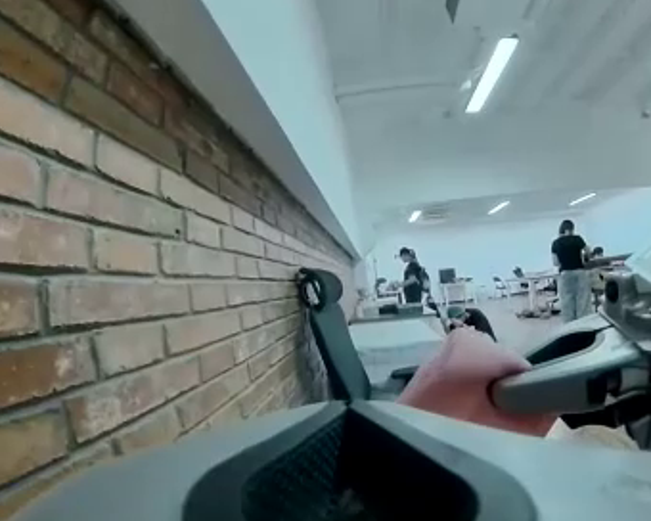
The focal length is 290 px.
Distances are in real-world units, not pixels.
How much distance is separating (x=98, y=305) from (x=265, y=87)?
0.47 meters

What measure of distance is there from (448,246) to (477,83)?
9.861ft

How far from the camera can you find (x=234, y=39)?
0.37m

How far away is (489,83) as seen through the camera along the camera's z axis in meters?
2.59

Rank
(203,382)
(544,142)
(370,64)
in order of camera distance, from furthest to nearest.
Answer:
(544,142), (370,64), (203,382)

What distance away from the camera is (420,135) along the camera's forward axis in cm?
393.8

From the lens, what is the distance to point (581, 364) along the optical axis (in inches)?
5.51

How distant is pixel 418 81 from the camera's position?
2.82 m

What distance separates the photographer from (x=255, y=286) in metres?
0.74

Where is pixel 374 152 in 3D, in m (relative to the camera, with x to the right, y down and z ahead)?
(0.726, -1.632, 4.138)

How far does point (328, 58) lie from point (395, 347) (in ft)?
9.16

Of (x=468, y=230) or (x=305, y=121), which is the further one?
(x=468, y=230)

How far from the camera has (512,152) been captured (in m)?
3.74

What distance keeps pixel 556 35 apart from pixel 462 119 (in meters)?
1.75

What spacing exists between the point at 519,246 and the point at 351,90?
4.18 m

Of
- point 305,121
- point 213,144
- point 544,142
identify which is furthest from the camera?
point 544,142

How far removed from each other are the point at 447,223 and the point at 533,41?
3.27 m

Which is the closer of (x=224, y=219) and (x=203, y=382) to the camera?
(x=203, y=382)

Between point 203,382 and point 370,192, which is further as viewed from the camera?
point 370,192

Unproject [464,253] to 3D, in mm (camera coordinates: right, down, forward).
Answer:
(2570, -130, 5003)

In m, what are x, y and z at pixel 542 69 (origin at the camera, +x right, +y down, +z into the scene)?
(2.657, -2.377, 2.642)

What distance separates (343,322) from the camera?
1.33 metres

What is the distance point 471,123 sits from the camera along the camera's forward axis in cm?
373.9
